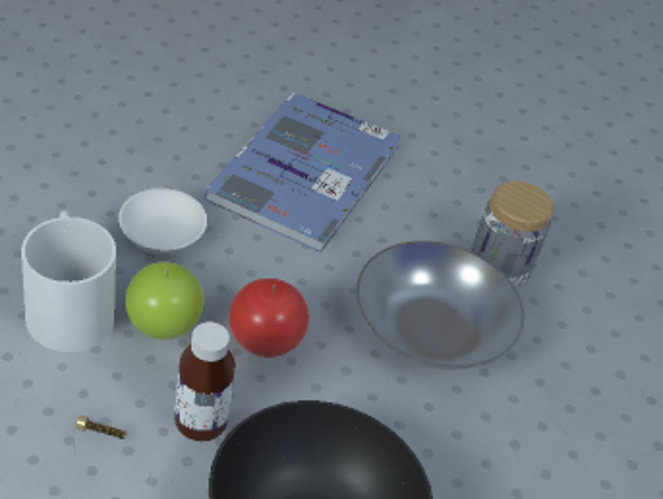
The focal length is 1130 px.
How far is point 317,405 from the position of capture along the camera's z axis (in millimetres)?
939

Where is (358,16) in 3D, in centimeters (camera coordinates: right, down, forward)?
(3.3, -29.6, 145.5)

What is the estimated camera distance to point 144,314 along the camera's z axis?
99.5 cm

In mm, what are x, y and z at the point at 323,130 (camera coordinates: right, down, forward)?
(-9, -131, 1261)

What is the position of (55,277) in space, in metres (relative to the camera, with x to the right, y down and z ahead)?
(-0.260, 0.027, 1.046)

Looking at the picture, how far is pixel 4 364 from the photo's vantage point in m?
0.99

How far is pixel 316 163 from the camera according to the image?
4.002ft

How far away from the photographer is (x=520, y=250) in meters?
1.11

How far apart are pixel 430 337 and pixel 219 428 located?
0.23 meters

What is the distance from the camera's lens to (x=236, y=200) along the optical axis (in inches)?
45.72

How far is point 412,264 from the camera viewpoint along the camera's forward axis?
1.12 m

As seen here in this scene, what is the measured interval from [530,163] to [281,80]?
300 mm

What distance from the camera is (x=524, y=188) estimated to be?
111.5 cm

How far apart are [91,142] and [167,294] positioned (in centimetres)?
29.4

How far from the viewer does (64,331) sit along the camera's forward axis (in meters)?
0.99
